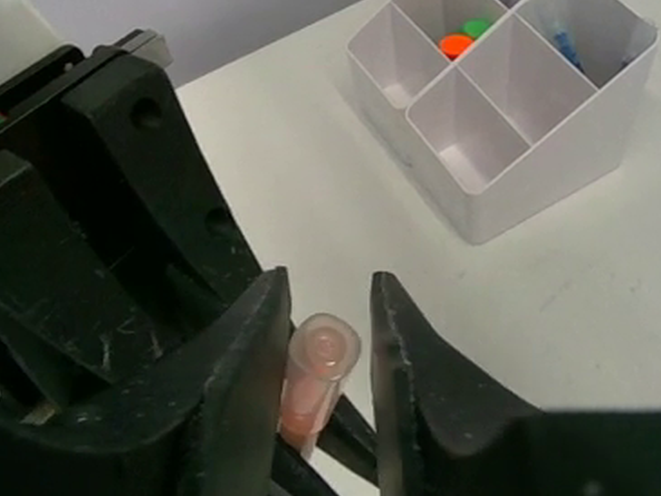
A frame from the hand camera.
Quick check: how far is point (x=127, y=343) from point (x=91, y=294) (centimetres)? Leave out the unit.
1.4

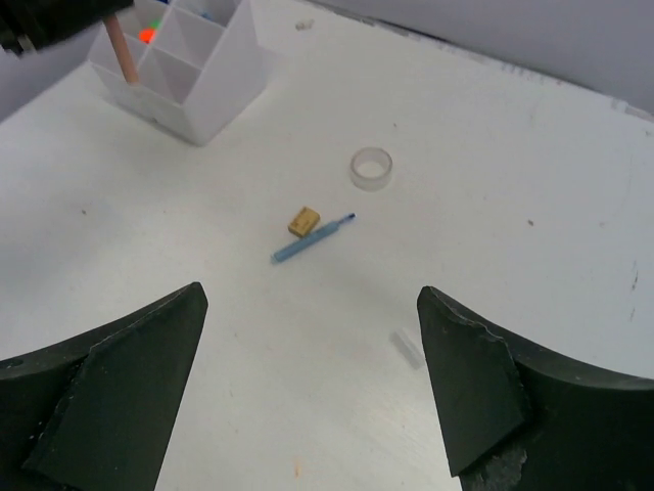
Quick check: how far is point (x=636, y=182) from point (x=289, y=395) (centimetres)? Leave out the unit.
44.5

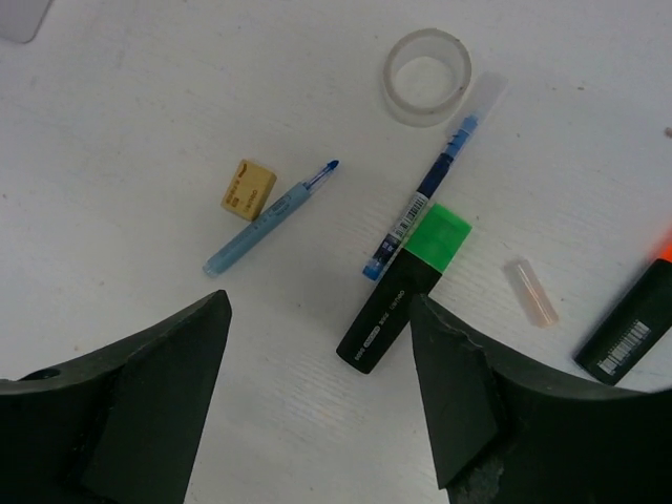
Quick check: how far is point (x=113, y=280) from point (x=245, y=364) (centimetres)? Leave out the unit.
10.4

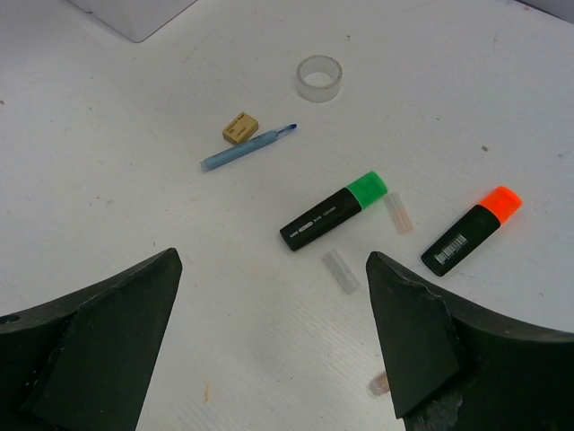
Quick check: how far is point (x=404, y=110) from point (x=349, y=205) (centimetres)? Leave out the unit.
13.9

